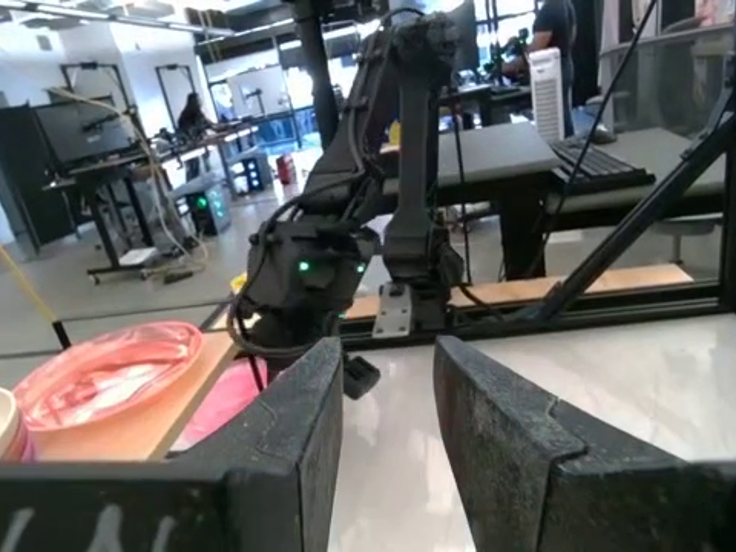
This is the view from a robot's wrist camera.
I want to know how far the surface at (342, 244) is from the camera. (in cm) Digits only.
47.4
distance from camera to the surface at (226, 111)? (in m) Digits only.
4.548
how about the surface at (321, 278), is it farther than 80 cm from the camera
no
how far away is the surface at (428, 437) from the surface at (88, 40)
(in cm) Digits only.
541.3
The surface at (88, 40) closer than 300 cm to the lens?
no
